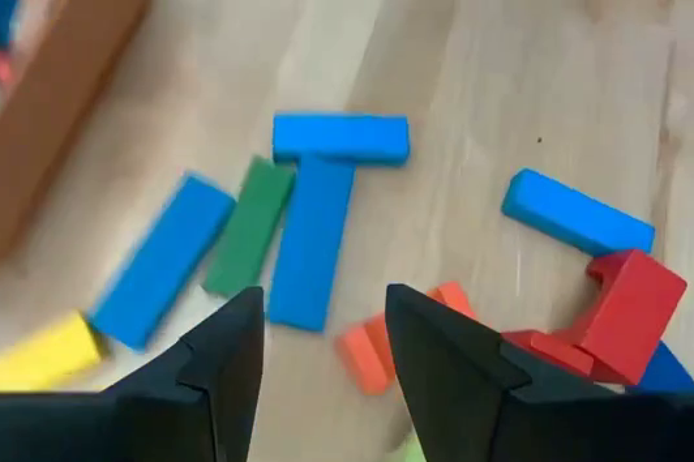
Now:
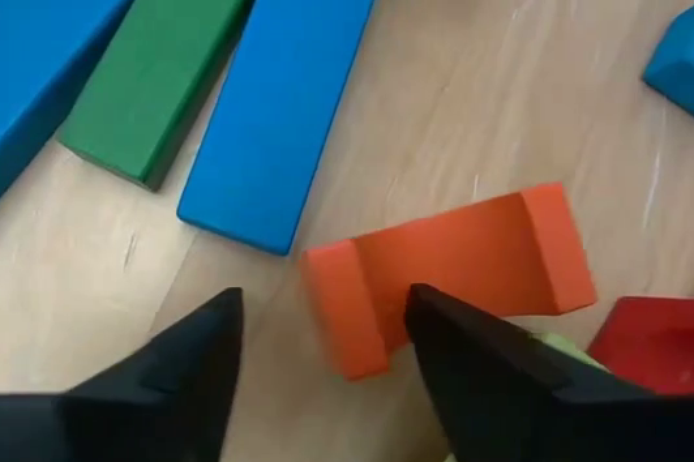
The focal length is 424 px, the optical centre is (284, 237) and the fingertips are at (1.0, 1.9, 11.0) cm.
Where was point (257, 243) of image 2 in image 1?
[305, 327]
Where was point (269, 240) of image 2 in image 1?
[311, 324]
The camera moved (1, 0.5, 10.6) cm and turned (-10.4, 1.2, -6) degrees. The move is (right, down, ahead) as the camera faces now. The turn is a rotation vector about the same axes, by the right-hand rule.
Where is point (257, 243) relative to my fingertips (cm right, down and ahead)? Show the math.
Match in image 1: (305, 327)
Lens distortion: small
Without the rotation = (305, 327) rotated by (10.4, -1.2, 6) degrees = (290, 250)
Parallax in x = 290 - 257 = 33 px
Pixels from centre = 290 - 284 = 6 px
Depth = (focal length * move right - pixels from centre * move ahead) / parallax = (424 * 1 - 6 * 10.6) / 33 = (424 - 63.6) / 33 = 360.4 / 33 = 10.9 cm
Right of the camera = (x - centre x) * depth / focal length = (257 - 284) * 10.9 / 424 = -0.7 cm
Down from the camera = (y - centre y) * depth / focal length = (243 - 237) * 10.9 / 424 = 0.2 cm
From the fingertips = (right, down, depth) - fingertips = (-0.7, 0.2, 10.9) - (1.0, 1.9, 11.0) = (-1.7, -1.7, -0.1) cm
Would the fingertips close on that exact spot? maybe
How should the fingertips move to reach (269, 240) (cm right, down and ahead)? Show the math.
Match in image 1: (311, 324)
Lens distortion: small
Without the rotation = (311, 324) rotated by (10.4, -1.2, 6) degrees = (297, 248)
Parallax in x = 297 - 269 = 28 px
Pixels from centre = 297 - 284 = 13 px
Depth = (focal length * move right - pixels from centre * move ahead) / parallax = (424 * 1 - 13 * 10.6) / 28 = (424 - 137.8) / 28 = 286.2 / 28 = 10.2 cm
Right of the camera = (x - centre x) * depth / focal length = (269 - 284) * 10.2 / 424 = -0.4 cm
Down from the camera = (y - centre y) * depth / focal length = (240 - 237) * 10.2 / 424 = 0.1 cm
From the fingertips = (right, down, depth) - fingertips = (-0.4, 0.1, 10.2) - (1.0, 1.9, 11.0) = (-1.4, -1.8, -0.8) cm
Would the fingertips close on that exact spot? no
